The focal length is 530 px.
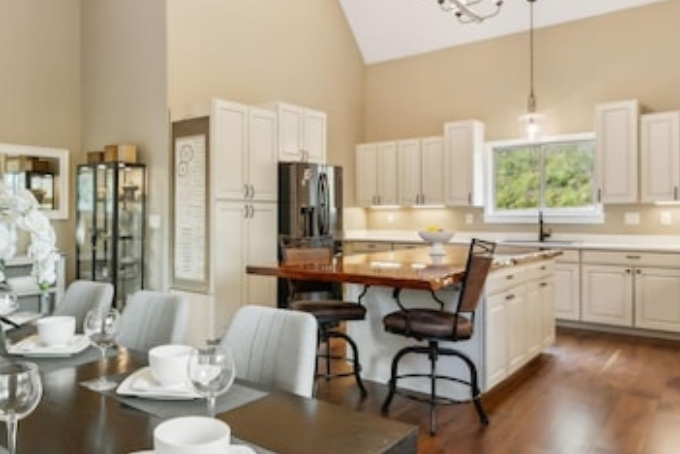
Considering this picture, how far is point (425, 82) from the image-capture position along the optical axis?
7476 mm

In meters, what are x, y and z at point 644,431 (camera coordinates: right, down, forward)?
(1.67, 1.16, 3.42)

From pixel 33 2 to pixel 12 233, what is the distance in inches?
185

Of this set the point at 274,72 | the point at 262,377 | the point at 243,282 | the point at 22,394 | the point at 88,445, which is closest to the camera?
the point at 22,394

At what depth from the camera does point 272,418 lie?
4.09ft

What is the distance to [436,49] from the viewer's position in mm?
7356

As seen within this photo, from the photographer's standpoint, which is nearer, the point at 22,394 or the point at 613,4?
the point at 22,394

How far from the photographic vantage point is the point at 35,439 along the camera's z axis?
1042 millimetres

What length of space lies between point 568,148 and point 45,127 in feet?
19.1

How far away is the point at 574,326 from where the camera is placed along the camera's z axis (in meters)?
6.19

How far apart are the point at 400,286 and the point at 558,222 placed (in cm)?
419

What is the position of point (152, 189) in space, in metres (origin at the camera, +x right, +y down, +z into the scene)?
(-1.79, -0.36, 4.77)

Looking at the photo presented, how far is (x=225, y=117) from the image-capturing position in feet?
15.0

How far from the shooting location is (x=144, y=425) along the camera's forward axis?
3.79 ft

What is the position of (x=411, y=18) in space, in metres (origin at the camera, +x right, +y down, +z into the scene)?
(0.86, -2.70, 7.11)

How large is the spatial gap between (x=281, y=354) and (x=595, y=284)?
16.3ft

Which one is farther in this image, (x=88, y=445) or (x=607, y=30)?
(x=607, y=30)

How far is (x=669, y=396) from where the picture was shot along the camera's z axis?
4.07 metres

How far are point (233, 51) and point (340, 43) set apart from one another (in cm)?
228

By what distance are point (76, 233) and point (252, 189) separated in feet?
6.49

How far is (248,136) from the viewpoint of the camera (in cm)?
486

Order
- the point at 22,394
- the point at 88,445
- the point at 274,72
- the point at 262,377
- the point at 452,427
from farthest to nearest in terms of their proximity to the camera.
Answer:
the point at 274,72, the point at 452,427, the point at 262,377, the point at 88,445, the point at 22,394

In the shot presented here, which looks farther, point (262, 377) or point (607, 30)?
point (607, 30)
